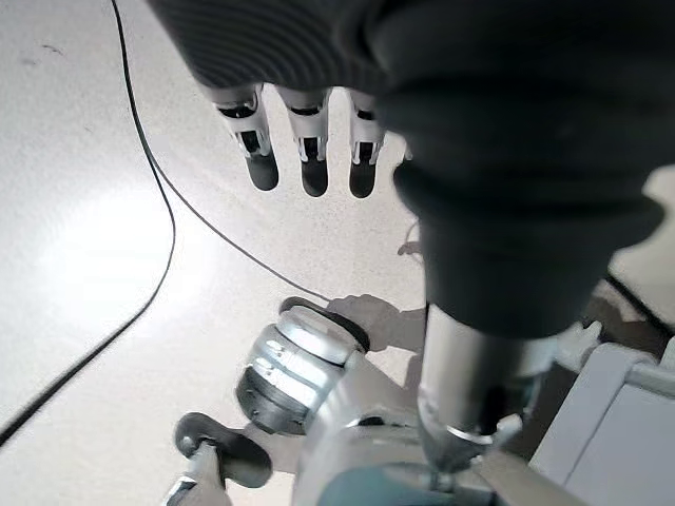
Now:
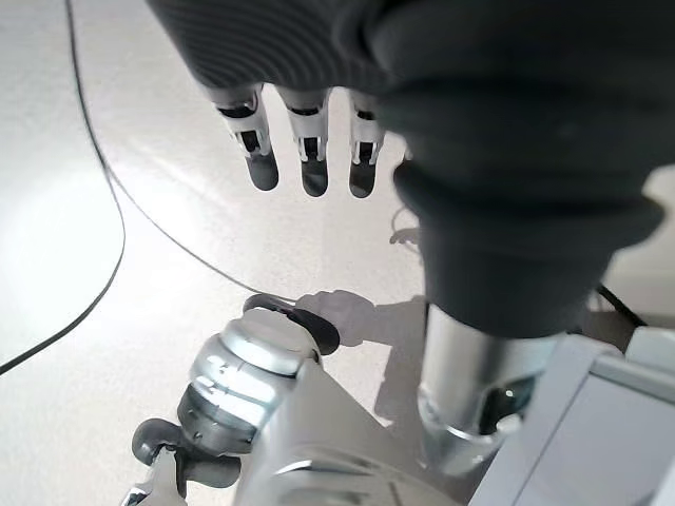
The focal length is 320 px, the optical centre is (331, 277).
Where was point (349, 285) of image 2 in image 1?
[380, 290]
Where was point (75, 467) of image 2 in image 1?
[118, 461]
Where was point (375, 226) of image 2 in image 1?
[403, 232]
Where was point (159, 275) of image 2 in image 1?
[202, 279]
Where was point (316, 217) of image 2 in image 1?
[348, 224]
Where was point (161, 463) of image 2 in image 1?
[204, 455]
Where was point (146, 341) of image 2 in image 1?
[187, 340]
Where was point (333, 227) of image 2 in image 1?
[365, 234]
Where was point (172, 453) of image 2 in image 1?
[212, 447]
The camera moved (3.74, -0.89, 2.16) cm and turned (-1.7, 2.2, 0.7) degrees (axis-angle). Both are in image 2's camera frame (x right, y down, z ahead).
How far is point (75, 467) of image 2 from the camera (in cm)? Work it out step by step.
Match in image 1: (118, 461)
Lens distortion: small
Without the rotation = (118, 461) rotated by (1.7, -2.2, -0.7) degrees = (106, 456)
Disparity in x = 106 - 75 = 31 px
Pixels from centre = 106 - 331 = -225 px
Depth = (focal length * move right - pixels from centre * move ahead) / disparity = (320 * 3.74 - (-225) * 2.16) / 31 = (1196.8 - (-486)) / 31 = 1682.8 / 31 = 54.3 cm
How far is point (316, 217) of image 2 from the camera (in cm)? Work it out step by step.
Match in image 1: (348, 224)
Lens distortion: small
Without the rotation = (348, 224) rotated by (1.7, -2.2, -0.7) degrees = (335, 214)
Disparity in x = 335 - 316 = 19 px
Pixels from centre = 335 - 331 = 4 px
Depth = (focal length * move right - pixels from centre * move ahead) / disparity = (320 * 3.74 - 4 * 2.16) / 19 = (1196.8 - 8.64) / 19 = 1188.16 / 19 = 62.5 cm
